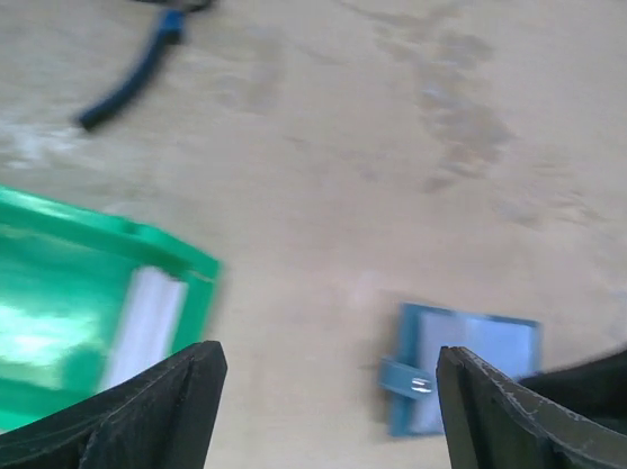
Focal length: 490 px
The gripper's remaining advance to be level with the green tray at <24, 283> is twelve centimetres.
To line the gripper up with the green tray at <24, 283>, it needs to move twenty-one centimetres to the left.
